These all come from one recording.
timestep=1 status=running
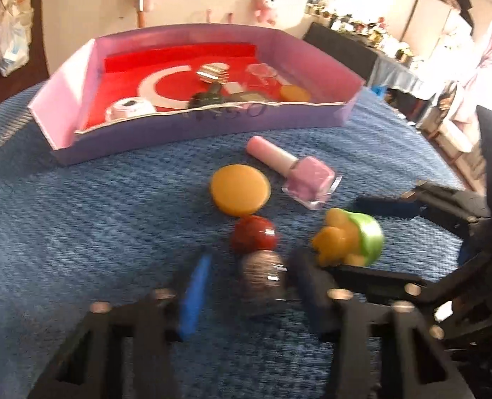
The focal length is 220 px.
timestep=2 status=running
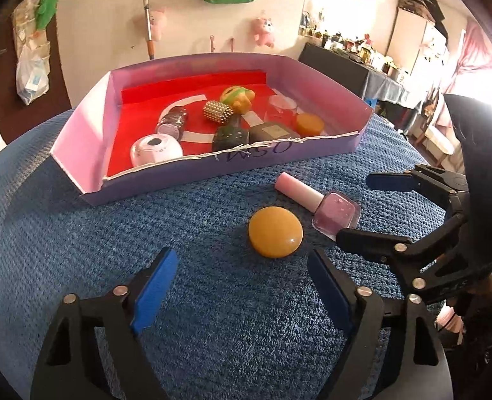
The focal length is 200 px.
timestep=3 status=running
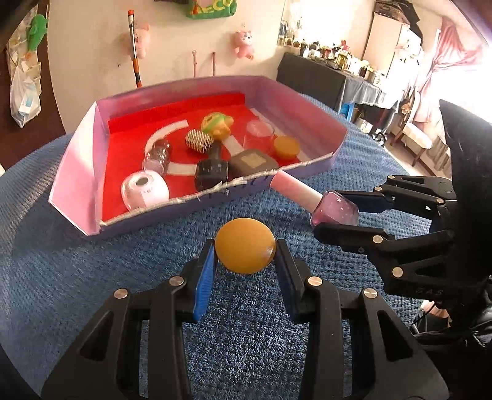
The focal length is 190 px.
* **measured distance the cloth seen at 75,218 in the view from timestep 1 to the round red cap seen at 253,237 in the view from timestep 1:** 13 centimeters
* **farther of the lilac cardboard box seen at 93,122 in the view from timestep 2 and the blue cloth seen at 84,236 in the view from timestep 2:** The lilac cardboard box
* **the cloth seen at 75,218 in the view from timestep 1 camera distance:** 12 centimeters
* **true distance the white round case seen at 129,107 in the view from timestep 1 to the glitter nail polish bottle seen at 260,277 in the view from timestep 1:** 17 centimeters
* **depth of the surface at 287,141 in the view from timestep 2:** 16 centimeters
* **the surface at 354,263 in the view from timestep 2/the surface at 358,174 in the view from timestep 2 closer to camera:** The surface at 354,263 in the view from timestep 2
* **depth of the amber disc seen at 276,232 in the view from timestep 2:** 13 centimeters
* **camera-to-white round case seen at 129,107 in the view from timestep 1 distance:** 15 centimeters
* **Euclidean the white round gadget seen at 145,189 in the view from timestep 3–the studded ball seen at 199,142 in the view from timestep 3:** 10 centimeters
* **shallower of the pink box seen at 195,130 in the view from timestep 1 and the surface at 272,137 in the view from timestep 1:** The pink box seen at 195,130 in the view from timestep 1
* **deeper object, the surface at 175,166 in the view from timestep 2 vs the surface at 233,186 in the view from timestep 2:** The surface at 233,186 in the view from timestep 2
